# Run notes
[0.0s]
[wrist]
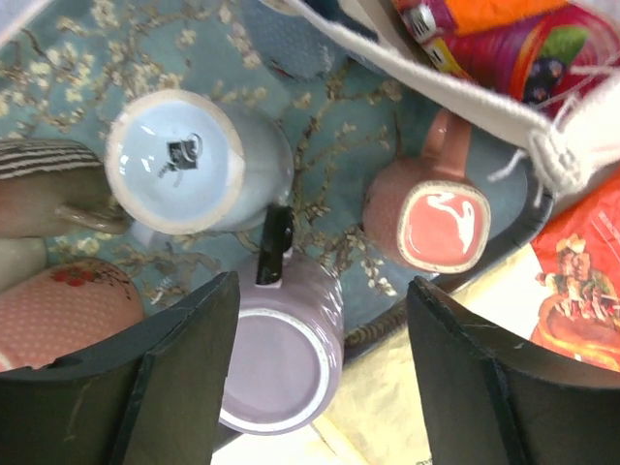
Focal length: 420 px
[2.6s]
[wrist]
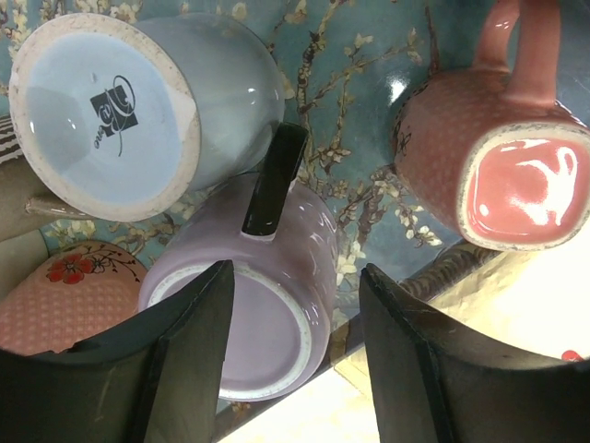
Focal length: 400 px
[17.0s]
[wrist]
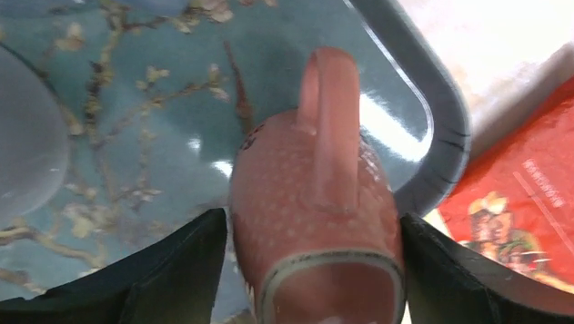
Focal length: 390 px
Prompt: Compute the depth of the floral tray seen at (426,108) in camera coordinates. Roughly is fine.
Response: 7 inches, roughly.

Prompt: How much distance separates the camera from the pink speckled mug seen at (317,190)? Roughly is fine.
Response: 4 inches or so.

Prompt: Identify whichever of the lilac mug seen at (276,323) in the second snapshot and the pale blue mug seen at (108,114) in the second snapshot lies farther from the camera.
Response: It's the lilac mug.

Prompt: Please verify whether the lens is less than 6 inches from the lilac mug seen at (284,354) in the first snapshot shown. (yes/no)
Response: No

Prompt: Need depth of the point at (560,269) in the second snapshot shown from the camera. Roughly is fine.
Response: It's roughly 8 inches from the lens.

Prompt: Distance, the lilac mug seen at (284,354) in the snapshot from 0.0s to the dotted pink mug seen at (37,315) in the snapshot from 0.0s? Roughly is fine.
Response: I get 6 inches.

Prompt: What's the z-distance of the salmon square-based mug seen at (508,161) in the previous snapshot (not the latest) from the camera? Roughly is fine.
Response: Looks like 5 inches.

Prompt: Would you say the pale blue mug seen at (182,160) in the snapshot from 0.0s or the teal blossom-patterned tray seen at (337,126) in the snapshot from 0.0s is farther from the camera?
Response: Farther: the teal blossom-patterned tray

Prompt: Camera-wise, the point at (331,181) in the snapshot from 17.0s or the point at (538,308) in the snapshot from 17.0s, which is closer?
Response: Going with the point at (538,308) in the snapshot from 17.0s.

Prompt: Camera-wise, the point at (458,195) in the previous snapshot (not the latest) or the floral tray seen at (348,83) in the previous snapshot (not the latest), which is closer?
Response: Should be the point at (458,195) in the previous snapshot (not the latest).

